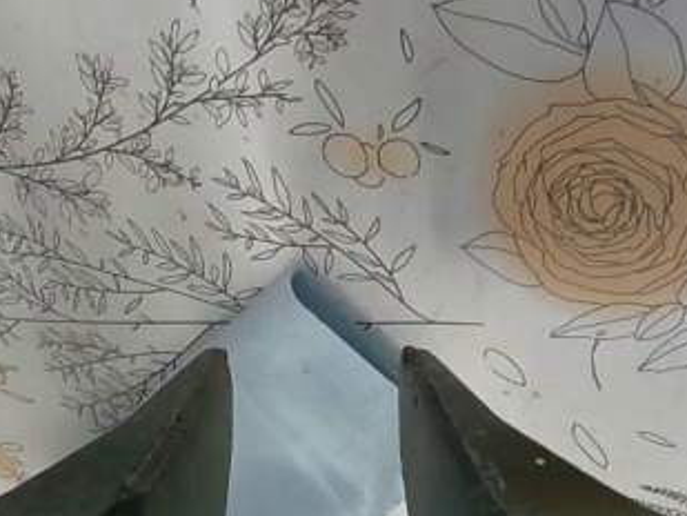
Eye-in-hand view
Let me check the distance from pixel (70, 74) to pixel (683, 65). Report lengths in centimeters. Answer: 11.8 cm
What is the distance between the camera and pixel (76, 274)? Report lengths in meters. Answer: 0.212 m
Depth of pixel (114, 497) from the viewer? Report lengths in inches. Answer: 3.3 in
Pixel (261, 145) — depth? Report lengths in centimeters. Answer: 17.1 cm
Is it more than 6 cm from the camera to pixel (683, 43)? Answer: yep
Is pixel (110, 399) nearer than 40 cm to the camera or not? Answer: yep
